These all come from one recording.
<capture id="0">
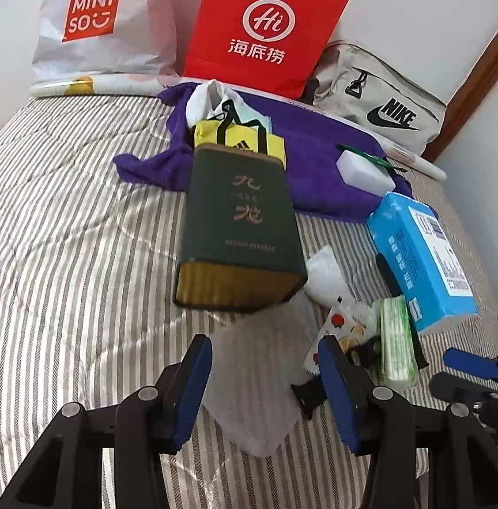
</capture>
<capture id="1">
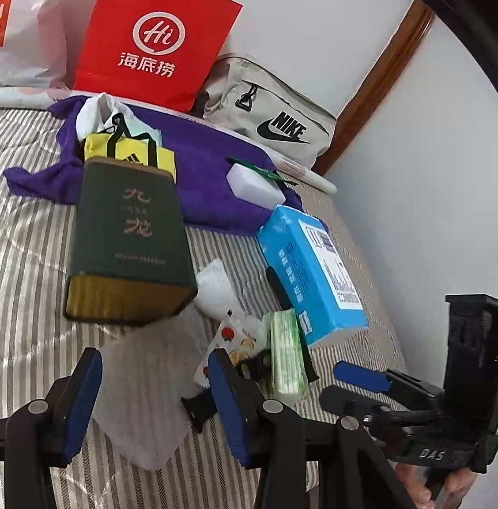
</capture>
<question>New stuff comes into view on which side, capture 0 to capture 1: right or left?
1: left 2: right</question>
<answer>2</answer>
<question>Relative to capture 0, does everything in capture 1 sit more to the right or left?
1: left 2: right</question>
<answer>1</answer>
